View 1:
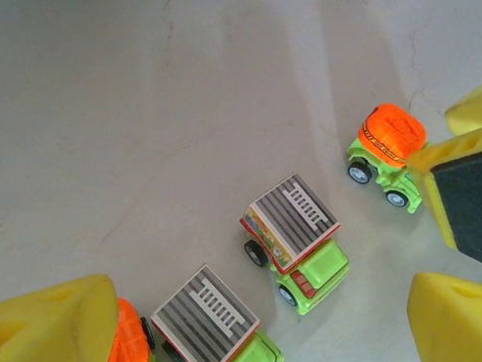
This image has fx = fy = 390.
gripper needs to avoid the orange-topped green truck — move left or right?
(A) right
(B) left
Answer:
B
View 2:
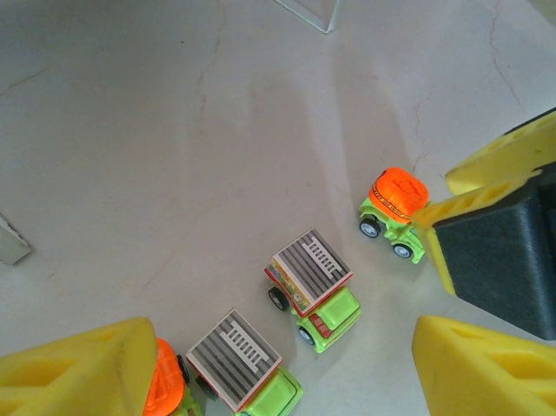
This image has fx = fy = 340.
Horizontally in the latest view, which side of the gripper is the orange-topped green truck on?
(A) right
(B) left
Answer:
A
